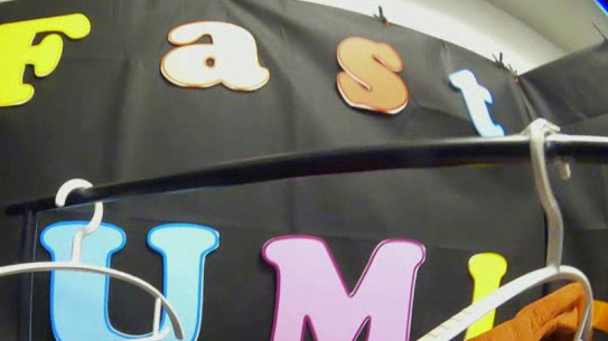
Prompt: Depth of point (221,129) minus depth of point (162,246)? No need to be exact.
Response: 137 millimeters

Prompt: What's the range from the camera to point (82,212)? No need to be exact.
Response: 533 millimeters

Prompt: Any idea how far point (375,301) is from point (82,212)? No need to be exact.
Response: 595 millimeters

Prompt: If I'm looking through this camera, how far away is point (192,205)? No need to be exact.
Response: 617 millimeters

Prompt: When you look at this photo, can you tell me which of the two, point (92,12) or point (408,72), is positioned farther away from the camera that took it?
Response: Point (408,72)

